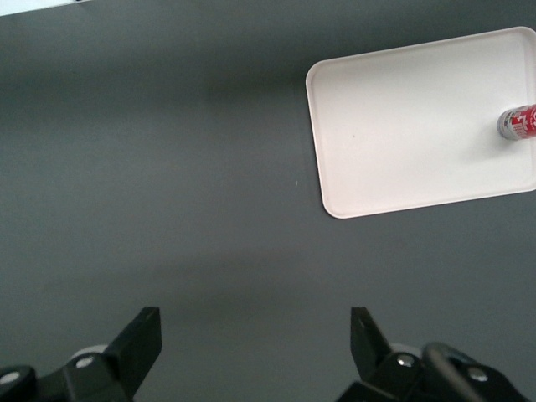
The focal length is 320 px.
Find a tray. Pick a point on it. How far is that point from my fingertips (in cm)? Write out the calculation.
Where the fingertips would meet: at (251, 312), depth ≈ 15.5 cm
Tray: at (402, 126), depth ≈ 53.7 cm
Forward = object depth - fingertip depth = 53.7 - 15.5 = 38.2 cm
Right of the fingertips ≈ 22.8 cm
Down from the fingertips ≈ -17.9 cm
Distance = √(forward² + right² + down²) = √(38.2² + 22.8² + (-17.9)²) = 48.0 cm
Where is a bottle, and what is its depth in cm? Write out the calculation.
Pixel: (518, 122)
Opposite edges: (515, 108), (519, 139)
Size in the image = √((519 - 515)² + (139 - 108)²) = 31 px
True size ≈ 4.8 cm
Depth = focal length × true size / size in the image = 320 × 4.8 / 31 = 49.5 cm
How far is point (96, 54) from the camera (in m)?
0.55
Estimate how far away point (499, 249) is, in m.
0.55
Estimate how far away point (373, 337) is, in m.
0.11
